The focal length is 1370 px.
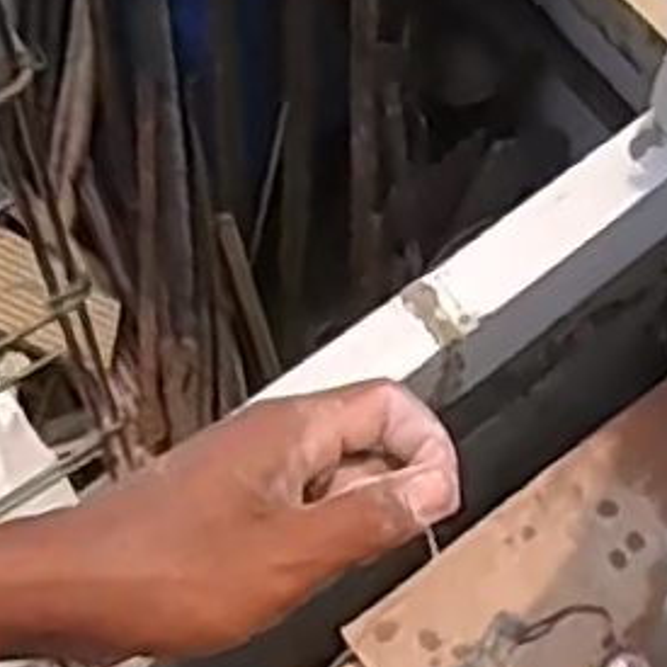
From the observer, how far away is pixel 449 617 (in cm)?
145.9

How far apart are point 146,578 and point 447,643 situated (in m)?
1.060

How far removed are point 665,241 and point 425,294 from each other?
0.360 meters

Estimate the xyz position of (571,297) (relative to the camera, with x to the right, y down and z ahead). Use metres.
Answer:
(0.261, -0.040, 1.507)

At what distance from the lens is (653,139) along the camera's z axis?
1.448 meters

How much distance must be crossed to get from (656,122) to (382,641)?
2.021 ft

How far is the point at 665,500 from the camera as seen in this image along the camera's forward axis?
1531mm

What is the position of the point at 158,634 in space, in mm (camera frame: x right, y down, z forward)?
(-53, 92, 431)

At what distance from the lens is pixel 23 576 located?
430 millimetres

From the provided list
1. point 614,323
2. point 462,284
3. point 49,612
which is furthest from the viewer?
point 614,323

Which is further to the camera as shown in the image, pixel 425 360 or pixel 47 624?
pixel 425 360

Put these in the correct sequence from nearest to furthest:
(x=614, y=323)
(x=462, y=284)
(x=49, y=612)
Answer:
(x=49, y=612)
(x=462, y=284)
(x=614, y=323)

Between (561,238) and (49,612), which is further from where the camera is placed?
(561,238)

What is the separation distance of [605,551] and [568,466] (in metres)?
0.100

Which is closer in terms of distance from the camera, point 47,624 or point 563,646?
point 47,624

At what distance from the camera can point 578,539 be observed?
4.939 feet

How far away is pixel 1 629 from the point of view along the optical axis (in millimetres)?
430

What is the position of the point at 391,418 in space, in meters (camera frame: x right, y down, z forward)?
(0.020, 0.029, 0.476)

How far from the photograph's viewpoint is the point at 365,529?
0.448 meters

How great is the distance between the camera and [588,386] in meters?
1.996

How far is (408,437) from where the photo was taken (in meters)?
0.478

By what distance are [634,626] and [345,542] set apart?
1099mm

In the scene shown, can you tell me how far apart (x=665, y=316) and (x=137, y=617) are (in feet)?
5.250
